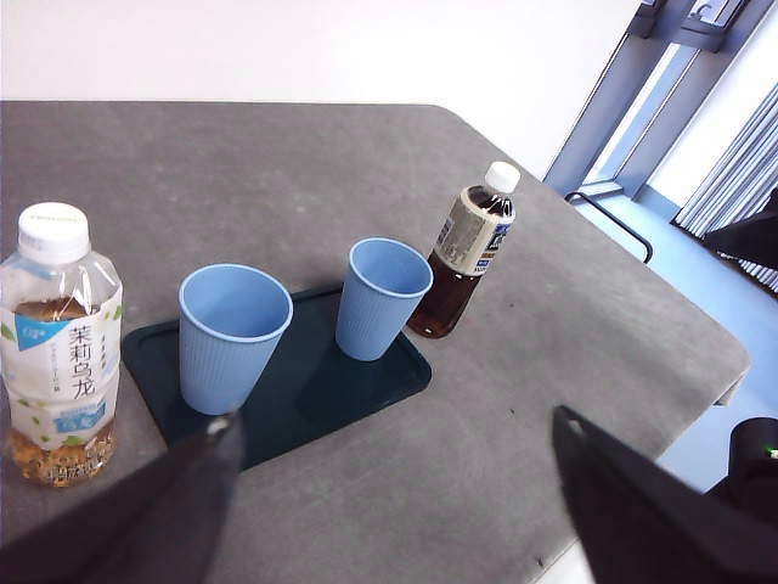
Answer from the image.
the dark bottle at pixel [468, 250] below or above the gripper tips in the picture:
above
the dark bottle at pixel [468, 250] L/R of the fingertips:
right
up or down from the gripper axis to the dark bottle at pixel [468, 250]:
down
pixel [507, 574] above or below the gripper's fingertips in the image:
below
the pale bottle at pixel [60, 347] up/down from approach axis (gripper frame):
down by 6cm
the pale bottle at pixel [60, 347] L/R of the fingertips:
left
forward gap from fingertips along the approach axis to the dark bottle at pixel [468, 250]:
43cm
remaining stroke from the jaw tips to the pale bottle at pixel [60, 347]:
17cm
